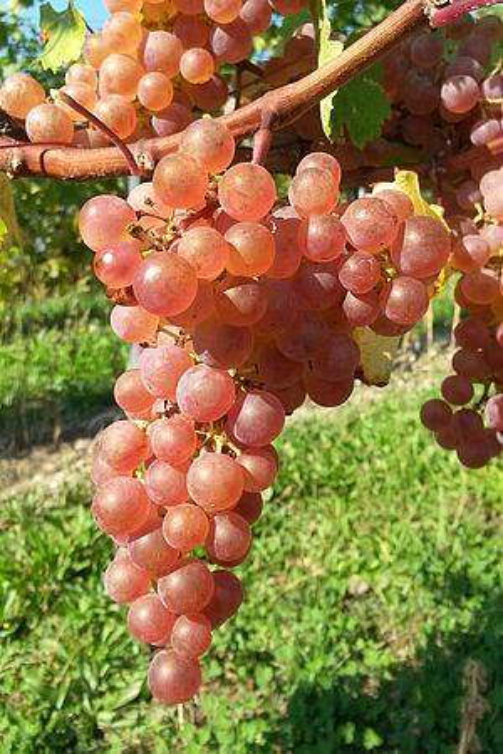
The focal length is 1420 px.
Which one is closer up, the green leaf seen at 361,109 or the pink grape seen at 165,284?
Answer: pink grape
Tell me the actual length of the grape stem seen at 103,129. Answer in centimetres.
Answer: 3.0
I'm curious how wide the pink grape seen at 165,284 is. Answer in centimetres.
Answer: 1.5
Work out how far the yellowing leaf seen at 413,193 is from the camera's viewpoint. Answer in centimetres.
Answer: 39.4
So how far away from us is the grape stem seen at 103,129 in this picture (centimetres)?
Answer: 38.1
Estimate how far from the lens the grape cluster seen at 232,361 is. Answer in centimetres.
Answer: 35.2
